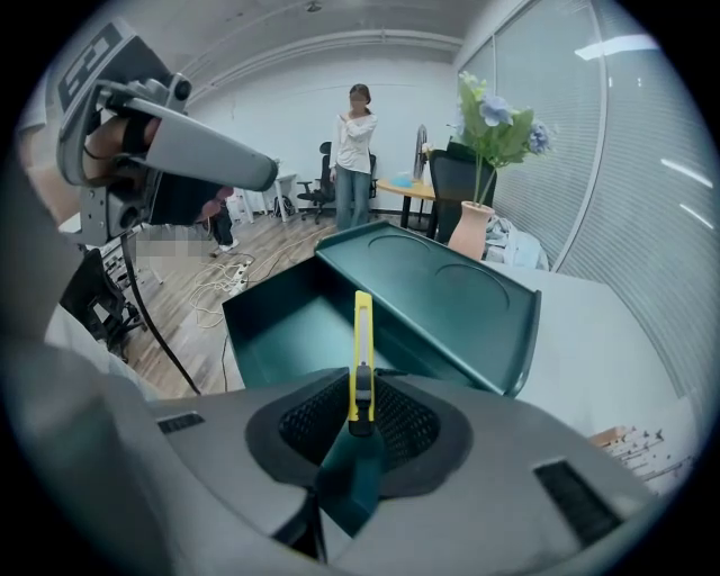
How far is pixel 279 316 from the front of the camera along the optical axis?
0.208 metres

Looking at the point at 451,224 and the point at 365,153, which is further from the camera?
the point at 365,153

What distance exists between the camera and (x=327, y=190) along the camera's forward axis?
246.4 cm

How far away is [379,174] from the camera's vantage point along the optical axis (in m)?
2.543

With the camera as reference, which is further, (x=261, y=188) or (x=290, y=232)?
(x=290, y=232)

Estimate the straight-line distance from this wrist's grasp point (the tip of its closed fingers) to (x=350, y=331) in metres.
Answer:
0.089

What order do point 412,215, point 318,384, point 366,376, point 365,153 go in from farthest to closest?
point 412,215, point 365,153, point 366,376, point 318,384

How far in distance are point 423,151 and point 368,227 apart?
1453 millimetres

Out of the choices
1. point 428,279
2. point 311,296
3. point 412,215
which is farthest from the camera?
point 412,215

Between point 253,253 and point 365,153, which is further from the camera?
point 253,253

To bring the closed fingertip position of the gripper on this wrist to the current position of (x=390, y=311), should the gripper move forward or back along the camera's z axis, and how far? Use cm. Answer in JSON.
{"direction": "forward", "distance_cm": 3.8}

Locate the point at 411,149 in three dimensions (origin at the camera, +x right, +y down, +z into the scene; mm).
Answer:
(809, -2116, 2185)

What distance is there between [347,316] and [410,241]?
0.140 metres

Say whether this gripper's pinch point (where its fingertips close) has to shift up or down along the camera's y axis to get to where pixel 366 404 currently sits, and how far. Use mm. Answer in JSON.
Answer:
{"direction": "down", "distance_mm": 29}

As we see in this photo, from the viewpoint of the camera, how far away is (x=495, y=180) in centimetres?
76.7

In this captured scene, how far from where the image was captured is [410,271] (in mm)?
183

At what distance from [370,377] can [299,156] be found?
11.444 feet

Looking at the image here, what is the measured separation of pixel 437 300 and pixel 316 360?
0.136 meters

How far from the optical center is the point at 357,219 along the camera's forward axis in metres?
1.862

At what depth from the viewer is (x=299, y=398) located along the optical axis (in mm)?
63

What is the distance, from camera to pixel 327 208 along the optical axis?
3019mm

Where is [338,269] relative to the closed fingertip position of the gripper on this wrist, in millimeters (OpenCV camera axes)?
(-18, -69, 83)

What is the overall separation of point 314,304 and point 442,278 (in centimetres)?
16.6

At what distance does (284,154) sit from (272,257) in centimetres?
214.9

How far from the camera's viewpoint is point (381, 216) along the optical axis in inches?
111.75

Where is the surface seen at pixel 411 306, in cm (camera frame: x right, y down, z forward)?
(4.6, 2.0, 14.5)

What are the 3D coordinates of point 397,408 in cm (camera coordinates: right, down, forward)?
(2.1, 6.9, 7.9)
